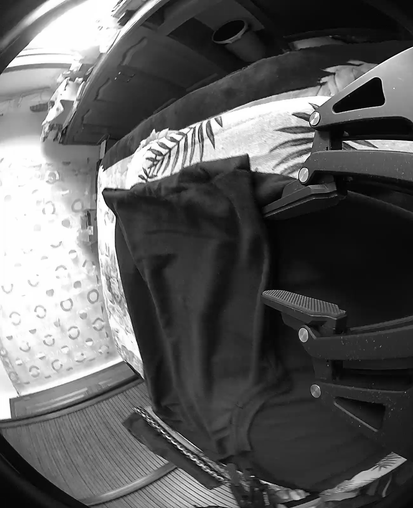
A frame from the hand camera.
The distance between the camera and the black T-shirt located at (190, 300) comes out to 0.181 m.
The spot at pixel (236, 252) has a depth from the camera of 0.145 m.
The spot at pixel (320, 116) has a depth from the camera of 0.061 m.
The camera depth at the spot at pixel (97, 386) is 1.461 m.
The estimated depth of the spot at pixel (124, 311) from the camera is 1.061 m.
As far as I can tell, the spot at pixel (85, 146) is 1.427 m from the camera.
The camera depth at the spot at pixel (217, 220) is 0.143 m.
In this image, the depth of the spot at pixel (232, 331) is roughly 0.165 m.
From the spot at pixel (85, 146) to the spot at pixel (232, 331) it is 2.142 m.
